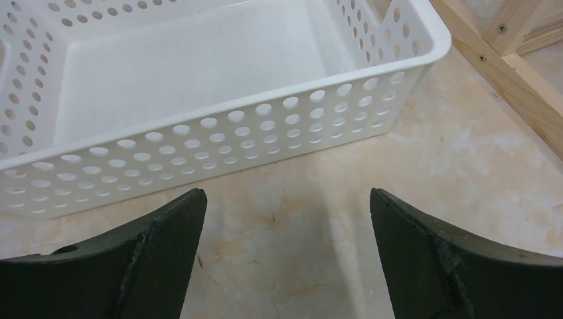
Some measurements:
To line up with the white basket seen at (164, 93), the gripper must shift left.
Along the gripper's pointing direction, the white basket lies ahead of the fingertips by 5.1 inches.
